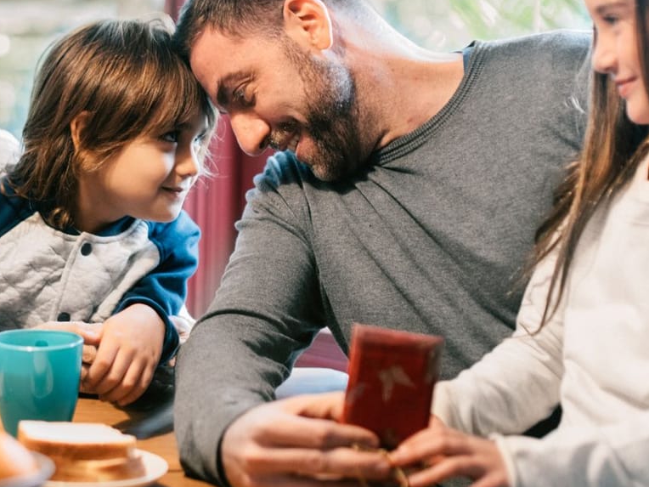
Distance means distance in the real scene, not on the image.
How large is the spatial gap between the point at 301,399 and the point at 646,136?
0.49 m

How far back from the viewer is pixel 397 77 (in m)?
1.91

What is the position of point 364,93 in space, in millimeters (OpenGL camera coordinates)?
(53, 208, -1879)

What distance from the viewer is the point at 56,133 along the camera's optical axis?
2025 millimetres

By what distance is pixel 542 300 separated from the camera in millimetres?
1541

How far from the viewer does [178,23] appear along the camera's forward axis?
1932 millimetres

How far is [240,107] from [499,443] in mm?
817

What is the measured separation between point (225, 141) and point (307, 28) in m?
1.35

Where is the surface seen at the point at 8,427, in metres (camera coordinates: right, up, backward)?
(-0.35, -0.21, -1.46)

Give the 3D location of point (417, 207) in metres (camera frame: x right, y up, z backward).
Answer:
(0.12, 0.05, -1.81)

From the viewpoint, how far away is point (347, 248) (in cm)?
183

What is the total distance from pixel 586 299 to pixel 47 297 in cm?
88

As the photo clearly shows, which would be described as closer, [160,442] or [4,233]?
[160,442]

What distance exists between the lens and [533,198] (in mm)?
1754

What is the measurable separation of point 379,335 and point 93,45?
970mm

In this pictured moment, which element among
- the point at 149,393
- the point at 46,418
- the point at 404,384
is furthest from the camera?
the point at 149,393

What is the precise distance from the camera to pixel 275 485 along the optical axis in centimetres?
123

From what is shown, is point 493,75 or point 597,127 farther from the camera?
point 493,75

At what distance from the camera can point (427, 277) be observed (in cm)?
180

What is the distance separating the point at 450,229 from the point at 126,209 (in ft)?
1.70

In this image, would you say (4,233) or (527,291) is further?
(4,233)

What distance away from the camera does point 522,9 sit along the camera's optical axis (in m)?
2.73

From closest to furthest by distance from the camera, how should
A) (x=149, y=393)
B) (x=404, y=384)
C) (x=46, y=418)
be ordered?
1. (x=404, y=384)
2. (x=46, y=418)
3. (x=149, y=393)
